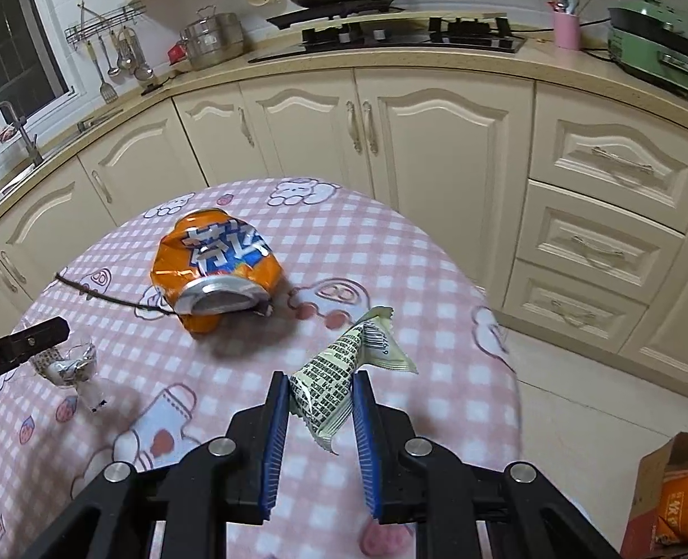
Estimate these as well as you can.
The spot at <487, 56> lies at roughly 51.8 cm from the camera.
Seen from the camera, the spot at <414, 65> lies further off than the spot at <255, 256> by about 35.7 cm.
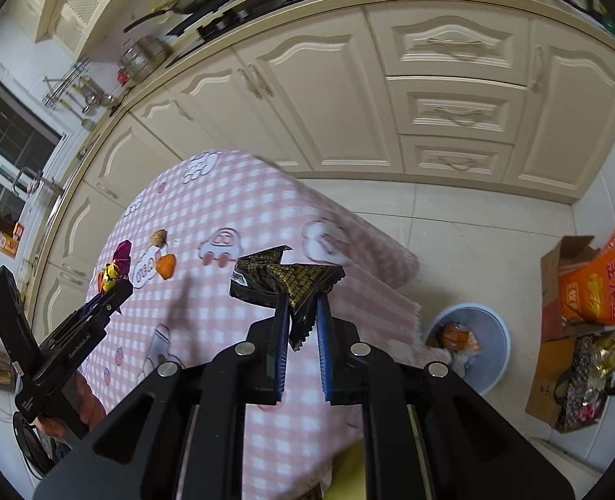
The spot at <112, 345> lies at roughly 29.8 cm from the camera.
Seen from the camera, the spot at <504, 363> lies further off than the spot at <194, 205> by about 9.8 cm.
